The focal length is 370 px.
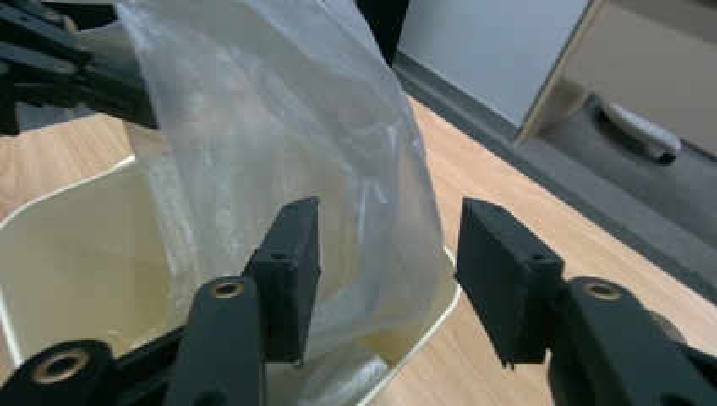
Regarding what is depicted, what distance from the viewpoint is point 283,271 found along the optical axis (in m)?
0.069

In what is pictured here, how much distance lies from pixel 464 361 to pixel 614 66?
130.4 cm

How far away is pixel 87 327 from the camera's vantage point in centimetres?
21.0

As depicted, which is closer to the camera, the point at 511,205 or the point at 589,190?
the point at 511,205

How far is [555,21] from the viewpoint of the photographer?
4.042ft

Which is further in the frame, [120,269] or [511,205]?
[511,205]

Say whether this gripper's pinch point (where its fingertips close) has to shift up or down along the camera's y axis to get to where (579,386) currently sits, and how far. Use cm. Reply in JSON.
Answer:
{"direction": "down", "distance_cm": 2.5}

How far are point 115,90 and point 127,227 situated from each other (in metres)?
0.075

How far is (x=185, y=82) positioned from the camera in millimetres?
151

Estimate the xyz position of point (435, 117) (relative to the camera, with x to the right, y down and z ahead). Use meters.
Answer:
(0.109, -0.120, 0.517)

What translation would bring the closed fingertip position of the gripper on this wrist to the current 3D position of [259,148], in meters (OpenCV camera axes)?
(-0.048, -0.029, 0.036)

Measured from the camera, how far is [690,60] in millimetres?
1035

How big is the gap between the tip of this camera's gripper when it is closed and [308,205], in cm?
2.8

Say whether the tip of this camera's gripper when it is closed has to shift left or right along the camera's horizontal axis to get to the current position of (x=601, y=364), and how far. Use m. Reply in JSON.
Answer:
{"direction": "right", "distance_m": 0.026}

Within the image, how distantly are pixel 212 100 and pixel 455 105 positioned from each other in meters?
1.637

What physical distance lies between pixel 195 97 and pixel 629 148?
195.4 centimetres

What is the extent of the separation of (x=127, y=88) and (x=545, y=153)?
1.617 meters

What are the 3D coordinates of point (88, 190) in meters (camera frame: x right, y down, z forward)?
(-0.130, -0.006, 0.176)

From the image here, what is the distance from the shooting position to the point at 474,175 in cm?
44.3

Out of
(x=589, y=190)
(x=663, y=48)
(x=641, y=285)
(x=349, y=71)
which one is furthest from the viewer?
(x=589, y=190)

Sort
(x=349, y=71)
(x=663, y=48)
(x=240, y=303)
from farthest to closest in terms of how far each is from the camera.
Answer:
1. (x=663, y=48)
2. (x=349, y=71)
3. (x=240, y=303)

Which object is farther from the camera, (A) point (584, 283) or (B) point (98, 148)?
(B) point (98, 148)

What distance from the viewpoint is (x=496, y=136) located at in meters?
1.546

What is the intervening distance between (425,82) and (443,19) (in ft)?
0.954

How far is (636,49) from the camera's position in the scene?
44.22 inches

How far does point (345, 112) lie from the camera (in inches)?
5.38

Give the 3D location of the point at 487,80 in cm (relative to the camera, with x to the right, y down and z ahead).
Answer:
(53.8, -50.5, 151.3)
